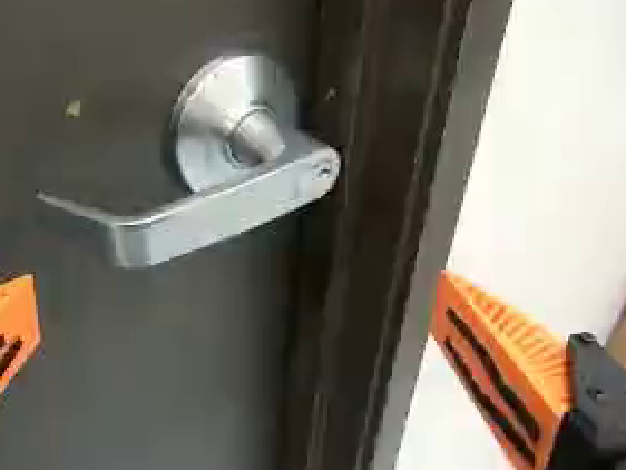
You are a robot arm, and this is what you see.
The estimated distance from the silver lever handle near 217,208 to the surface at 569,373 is 13.7 cm.
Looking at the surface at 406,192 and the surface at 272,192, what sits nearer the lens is the surface at 272,192.
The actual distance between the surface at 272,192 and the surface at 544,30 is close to 22.2 cm.
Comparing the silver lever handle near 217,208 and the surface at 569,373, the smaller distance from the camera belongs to the surface at 569,373.
